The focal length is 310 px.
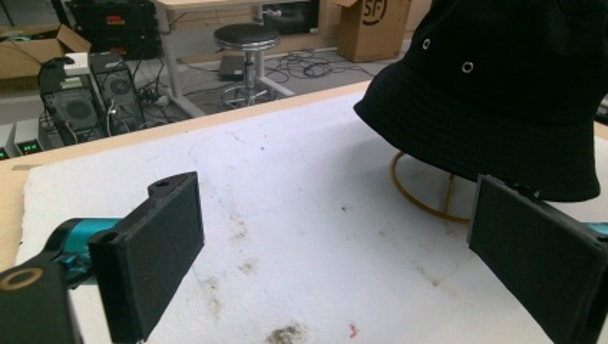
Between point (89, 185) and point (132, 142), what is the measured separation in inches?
4.72

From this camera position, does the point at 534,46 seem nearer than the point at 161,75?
Yes

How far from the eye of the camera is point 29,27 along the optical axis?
205.0cm

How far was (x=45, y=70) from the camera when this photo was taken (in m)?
1.311

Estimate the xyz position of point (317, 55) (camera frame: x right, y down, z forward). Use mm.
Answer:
(118, -1041, 2766)

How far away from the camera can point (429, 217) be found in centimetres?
34.9

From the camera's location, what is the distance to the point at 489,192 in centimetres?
9.0

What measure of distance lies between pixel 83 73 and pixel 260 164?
1326 millimetres

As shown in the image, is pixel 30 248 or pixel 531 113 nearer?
pixel 531 113

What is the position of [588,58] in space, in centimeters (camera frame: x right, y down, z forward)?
(21.0, -8.4, 22.9)

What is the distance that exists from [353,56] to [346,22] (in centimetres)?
28.7

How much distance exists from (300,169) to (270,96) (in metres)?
1.501

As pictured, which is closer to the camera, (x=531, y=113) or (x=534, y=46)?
(x=534, y=46)

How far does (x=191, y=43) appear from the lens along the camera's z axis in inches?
79.35

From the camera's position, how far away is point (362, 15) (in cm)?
243.5

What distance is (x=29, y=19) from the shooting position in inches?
89.15

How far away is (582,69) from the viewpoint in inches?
9.18
